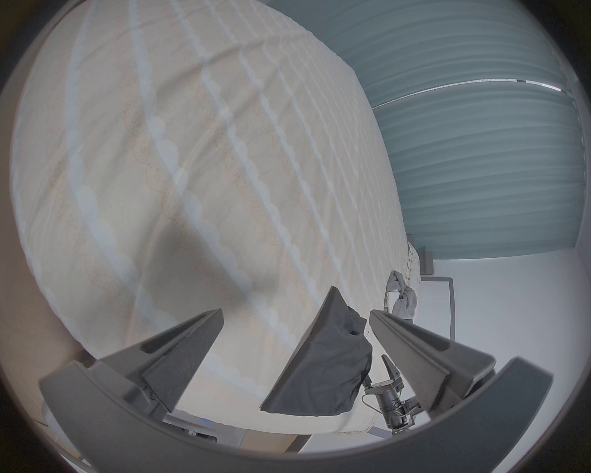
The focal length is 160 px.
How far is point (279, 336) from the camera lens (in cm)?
17.6

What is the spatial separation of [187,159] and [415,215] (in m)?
1.841

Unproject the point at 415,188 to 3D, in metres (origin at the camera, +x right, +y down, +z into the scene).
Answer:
(1.125, -0.445, 1.227)

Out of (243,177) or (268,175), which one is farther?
(268,175)

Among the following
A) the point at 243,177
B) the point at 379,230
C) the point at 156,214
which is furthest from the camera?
the point at 379,230

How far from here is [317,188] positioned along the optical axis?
25.6 centimetres

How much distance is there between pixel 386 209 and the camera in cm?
65.2

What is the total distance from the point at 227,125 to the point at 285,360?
290 mm

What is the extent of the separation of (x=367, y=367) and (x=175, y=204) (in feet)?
1.707

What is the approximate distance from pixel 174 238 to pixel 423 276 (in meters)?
1.980

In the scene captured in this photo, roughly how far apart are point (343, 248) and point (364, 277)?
147 mm

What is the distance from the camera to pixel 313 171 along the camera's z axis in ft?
0.821

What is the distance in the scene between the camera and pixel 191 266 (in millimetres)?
114

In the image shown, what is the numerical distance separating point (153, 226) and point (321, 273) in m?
0.223

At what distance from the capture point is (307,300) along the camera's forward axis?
0.719ft

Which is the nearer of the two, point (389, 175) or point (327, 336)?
point (327, 336)

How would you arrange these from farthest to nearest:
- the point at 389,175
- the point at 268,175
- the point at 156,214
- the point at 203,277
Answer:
1. the point at 389,175
2. the point at 268,175
3. the point at 203,277
4. the point at 156,214

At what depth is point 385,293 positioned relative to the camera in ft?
1.855

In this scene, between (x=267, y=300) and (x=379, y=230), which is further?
(x=379, y=230)

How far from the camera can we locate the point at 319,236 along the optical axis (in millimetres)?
250

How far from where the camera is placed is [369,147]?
55.6 cm

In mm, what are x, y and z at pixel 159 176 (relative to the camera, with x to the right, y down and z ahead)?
(-105, -47, 97)

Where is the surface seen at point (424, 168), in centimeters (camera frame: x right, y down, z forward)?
(112.9, -59.3, 107.8)
